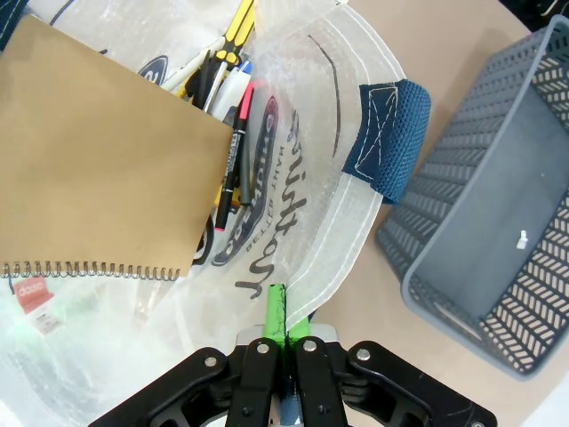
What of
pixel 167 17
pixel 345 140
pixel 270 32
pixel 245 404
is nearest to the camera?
pixel 245 404

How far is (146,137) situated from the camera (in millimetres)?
209

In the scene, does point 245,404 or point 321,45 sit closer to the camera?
point 245,404

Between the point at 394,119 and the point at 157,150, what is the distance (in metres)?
0.19

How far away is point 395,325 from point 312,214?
28.4 cm

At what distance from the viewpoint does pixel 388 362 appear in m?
0.09

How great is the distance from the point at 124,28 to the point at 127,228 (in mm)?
238

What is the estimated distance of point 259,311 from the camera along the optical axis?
170 millimetres

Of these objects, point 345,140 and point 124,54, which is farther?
point 124,54

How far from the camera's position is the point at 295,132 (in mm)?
175

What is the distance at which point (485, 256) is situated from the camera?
32.3 centimetres

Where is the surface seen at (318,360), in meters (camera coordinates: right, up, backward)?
(0.011, -0.044, -0.093)

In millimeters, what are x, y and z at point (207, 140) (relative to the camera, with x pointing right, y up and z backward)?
(-64, 66, -254)

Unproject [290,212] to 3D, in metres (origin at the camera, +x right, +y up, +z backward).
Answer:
(0.003, 0.005, -0.179)

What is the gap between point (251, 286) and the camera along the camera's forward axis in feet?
0.63

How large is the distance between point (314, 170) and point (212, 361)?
0.336ft

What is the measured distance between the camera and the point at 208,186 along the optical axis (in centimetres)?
27.6

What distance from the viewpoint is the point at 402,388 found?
80 mm

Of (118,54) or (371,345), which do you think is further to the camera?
(118,54)

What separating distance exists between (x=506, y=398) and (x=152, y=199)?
645 millimetres

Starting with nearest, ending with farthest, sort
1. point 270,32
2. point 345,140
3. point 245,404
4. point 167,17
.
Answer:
point 245,404 → point 345,140 → point 270,32 → point 167,17

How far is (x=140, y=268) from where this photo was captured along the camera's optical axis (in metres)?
0.26

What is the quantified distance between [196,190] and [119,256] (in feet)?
0.28
